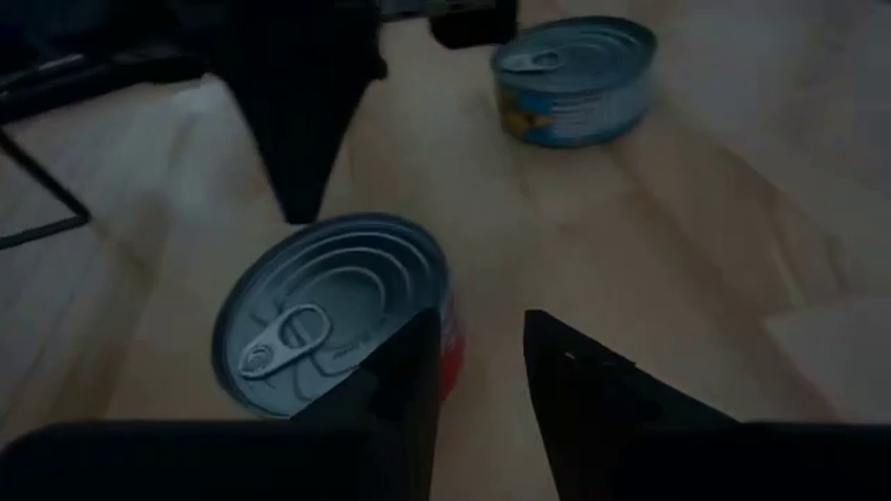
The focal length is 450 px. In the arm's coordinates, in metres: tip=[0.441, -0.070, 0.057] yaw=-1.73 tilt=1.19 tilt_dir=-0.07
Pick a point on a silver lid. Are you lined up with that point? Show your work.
Silver lid: at (579, 54)
Spot straight below the gripper: (515, 432)
Gap right in the picture ≈ 0.058 m
Gap up in the picture ≈ 0.180 m
Picture right, in the arm's axes = (cos(yaw), sin(yaw)) = (cos(-1.73), sin(-1.73)) = (-0.159, -0.987)
Picture up, in the arm's axes = (-sin(yaw), cos(yaw)) = (0.987, -0.159)
Move = gap right * picture right + gap up * picture up = 0.058 * (-0.159, -0.987) + 0.180 * (0.987, -0.159) = (0.168, -0.086) m
Goal = tip + move = (0.441, -0.070) + (0.168, -0.086) = (0.609, -0.156) m
Distance to move = sqrt(0.168^2 + (-0.086)^2) = 0.189 m
Lined up (within 0.02 m)? 0.189 >= 0.02, so no
